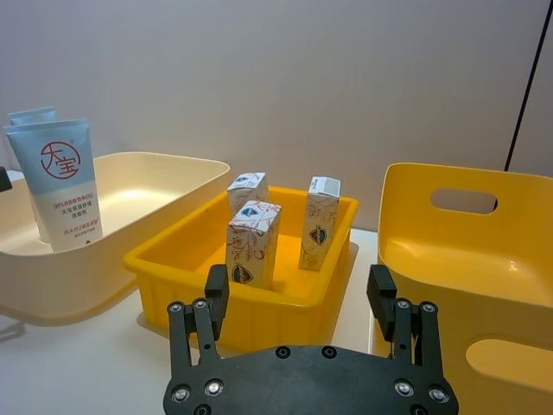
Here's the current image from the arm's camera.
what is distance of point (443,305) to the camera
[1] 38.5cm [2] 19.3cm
2
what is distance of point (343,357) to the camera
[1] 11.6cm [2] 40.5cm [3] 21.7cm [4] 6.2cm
1
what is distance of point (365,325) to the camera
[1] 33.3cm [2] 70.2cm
1
